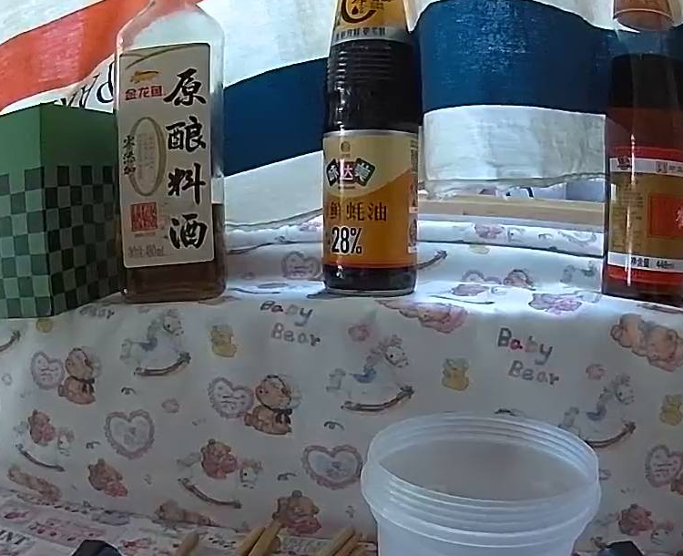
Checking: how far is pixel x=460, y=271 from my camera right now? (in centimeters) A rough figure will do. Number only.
39
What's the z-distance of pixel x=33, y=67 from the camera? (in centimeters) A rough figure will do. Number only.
41
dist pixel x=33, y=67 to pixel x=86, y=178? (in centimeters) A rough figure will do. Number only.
17
